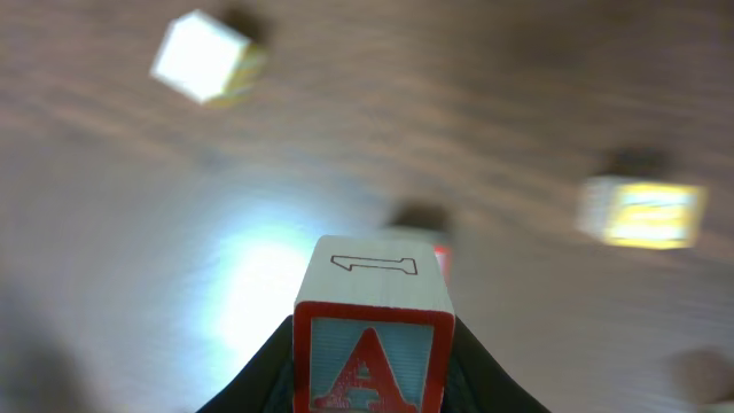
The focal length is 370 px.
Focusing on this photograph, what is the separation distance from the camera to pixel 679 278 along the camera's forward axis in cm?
20.6

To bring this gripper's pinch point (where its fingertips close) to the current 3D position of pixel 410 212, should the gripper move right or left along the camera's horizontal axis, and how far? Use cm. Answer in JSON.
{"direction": "right", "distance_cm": 2.7}

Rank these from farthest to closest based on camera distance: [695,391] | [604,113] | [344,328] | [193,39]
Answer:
[695,391]
[604,113]
[193,39]
[344,328]

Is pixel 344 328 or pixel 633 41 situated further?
pixel 633 41

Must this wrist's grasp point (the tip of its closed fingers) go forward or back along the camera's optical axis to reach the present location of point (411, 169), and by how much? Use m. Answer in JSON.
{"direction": "forward", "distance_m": 0.112}

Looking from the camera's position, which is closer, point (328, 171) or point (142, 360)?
point (328, 171)

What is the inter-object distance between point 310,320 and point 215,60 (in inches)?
5.85

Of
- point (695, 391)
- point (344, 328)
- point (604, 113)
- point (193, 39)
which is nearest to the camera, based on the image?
point (344, 328)

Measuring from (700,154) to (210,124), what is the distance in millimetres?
264

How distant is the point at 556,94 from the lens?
0.193 m

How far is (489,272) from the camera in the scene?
0.214 metres

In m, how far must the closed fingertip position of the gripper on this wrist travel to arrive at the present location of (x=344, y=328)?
0.027

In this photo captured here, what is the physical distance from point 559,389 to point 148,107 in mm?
295

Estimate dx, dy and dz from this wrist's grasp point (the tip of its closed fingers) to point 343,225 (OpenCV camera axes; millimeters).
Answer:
(-11, -23, 121)

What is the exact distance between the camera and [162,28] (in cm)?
20.3

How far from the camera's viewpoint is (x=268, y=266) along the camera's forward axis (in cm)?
22.5

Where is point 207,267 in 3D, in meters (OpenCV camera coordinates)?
(-0.096, 0.039, 0.228)

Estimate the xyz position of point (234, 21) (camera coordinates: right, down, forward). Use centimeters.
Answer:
(-6.9, -9.9, 19.9)

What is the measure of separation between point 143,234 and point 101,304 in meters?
0.060

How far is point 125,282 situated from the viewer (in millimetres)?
235

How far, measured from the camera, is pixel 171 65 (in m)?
0.176

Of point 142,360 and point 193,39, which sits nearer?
point 193,39

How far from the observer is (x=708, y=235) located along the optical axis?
20.0 centimetres

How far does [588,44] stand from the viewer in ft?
0.614

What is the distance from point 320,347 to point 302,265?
154 mm

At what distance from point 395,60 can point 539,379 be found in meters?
0.205

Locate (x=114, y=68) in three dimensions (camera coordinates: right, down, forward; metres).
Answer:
(-0.142, -0.077, 0.209)
